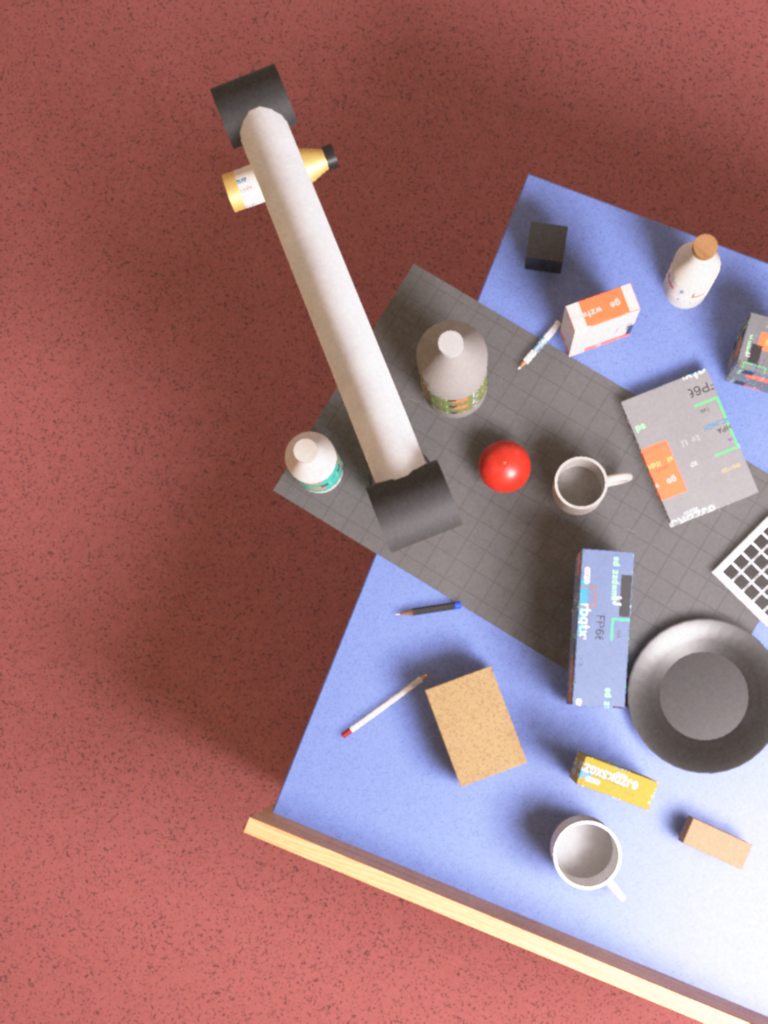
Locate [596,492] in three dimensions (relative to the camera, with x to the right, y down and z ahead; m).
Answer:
(0.287, -0.026, 2.463)

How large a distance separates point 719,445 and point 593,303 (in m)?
0.284

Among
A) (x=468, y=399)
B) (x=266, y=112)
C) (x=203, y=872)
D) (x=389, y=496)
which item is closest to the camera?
(x=389, y=496)

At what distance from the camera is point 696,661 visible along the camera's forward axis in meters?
2.433

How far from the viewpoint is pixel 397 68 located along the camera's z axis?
10.372ft

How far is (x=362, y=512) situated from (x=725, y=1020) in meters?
0.805

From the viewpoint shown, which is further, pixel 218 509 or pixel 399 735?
pixel 218 509

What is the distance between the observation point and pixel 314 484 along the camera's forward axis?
2384mm

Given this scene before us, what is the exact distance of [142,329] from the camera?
314.0 cm

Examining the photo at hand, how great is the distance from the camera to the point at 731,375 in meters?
2.427

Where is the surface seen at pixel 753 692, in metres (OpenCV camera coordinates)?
(0.490, 0.240, 2.423)

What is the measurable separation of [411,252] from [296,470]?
89.5 centimetres

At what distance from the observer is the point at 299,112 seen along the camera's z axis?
3163mm

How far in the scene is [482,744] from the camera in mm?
2362

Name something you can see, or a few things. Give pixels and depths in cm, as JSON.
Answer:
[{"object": "mug", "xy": [587, 854], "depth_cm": 241.9}]

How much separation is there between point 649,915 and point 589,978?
24.69 inches

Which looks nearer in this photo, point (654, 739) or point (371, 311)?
point (654, 739)

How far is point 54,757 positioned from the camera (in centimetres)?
307.6
